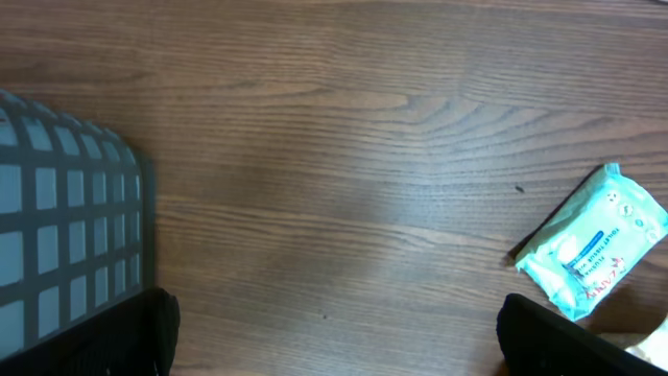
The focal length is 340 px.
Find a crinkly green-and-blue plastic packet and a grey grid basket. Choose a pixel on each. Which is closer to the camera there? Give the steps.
Crinkly green-and-blue plastic packet: at (582, 251), depth ~ 28.4 cm
Grey grid basket: at (73, 266), depth ~ 20.7 cm
Comparison: 20.7 < 28.4
Answer: grey grid basket
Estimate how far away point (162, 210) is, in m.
0.34
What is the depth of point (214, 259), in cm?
33.7
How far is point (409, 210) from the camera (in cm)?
32.2
